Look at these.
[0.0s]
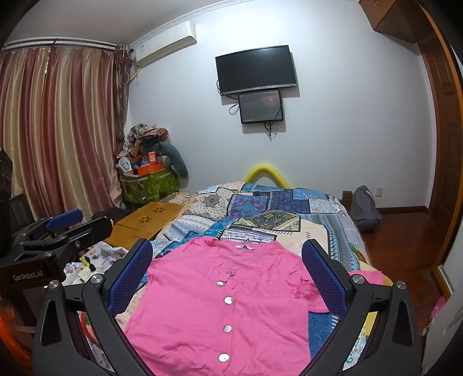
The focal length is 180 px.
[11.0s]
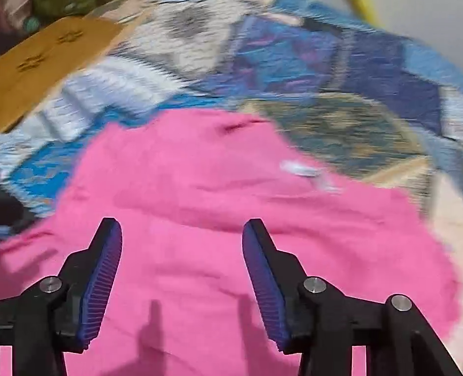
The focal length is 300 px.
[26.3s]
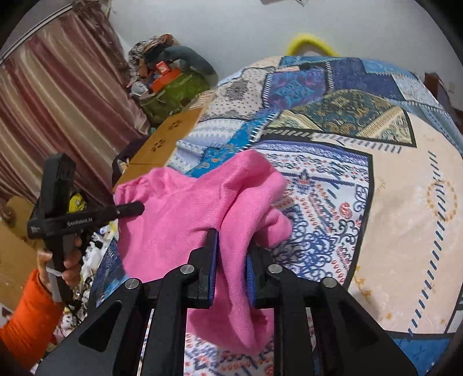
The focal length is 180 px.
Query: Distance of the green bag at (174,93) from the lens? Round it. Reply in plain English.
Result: The green bag at (174,93) sits about 127cm away.
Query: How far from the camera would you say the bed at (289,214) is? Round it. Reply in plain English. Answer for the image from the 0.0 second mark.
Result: It's 65cm away.
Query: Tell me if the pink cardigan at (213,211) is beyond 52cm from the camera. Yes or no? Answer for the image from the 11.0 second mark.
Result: No
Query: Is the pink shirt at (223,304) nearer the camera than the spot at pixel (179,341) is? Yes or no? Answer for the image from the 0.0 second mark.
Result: No
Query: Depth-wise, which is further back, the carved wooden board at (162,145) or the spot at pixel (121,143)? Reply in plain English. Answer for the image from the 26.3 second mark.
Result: That's the spot at pixel (121,143).
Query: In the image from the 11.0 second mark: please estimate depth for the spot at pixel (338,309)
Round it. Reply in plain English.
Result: 7cm.
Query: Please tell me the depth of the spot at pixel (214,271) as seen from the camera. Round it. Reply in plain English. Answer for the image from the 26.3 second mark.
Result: Somewhere near 8cm.
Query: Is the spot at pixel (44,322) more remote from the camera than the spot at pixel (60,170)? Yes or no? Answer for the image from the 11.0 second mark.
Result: No
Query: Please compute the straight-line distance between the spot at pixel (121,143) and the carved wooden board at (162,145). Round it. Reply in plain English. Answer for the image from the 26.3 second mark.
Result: Looks like 109cm.
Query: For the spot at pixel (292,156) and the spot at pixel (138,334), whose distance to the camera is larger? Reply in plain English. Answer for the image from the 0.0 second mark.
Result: The farther one is the spot at pixel (292,156).
